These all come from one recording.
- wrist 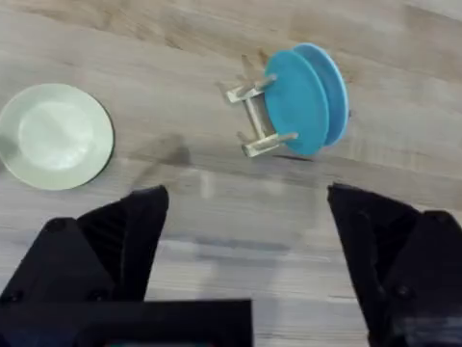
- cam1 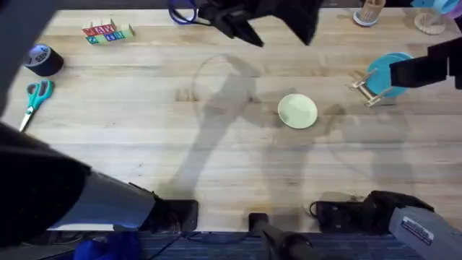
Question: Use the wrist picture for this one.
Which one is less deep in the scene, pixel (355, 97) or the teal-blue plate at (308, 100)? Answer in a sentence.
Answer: It's the teal-blue plate at (308, 100).

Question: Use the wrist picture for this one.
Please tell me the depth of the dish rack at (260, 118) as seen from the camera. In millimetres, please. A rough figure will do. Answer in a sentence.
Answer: The camera is 433 mm from the dish rack at (260, 118).

